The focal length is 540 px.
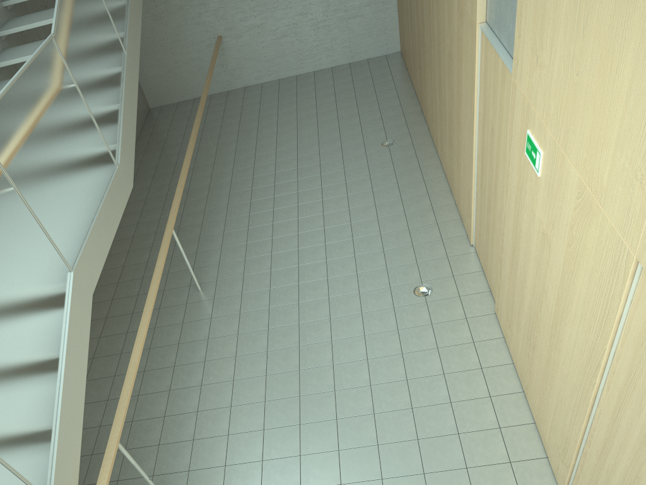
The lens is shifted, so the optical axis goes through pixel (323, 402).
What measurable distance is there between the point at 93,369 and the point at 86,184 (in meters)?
2.07

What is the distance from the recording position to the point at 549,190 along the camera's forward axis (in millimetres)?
3117

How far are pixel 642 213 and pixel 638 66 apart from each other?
1.72 ft

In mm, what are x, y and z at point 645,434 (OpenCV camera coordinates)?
(1466, 141, 2435)

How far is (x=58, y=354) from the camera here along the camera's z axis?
348 cm

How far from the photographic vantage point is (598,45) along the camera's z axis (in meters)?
2.27

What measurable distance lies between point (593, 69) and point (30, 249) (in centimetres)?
321

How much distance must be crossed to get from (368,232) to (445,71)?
1808 mm

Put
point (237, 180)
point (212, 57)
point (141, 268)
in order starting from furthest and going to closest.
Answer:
point (212, 57), point (237, 180), point (141, 268)

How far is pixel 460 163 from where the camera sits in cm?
563

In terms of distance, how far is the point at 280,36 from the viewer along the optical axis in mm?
9227

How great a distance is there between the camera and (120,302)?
6.29 metres

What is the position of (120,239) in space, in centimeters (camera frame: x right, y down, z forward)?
(-272, -220, 721)

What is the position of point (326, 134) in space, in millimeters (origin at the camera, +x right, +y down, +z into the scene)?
(52, -4008, 7997)

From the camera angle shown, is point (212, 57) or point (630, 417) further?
point (212, 57)

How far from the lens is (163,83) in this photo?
31.9 feet

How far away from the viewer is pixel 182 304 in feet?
19.8

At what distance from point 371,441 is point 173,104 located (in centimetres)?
867

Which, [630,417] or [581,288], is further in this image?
[581,288]

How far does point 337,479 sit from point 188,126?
25.1ft

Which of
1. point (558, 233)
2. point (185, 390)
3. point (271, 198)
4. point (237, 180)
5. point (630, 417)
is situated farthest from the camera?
point (237, 180)

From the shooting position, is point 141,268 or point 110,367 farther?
point 141,268

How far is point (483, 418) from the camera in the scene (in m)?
4.32
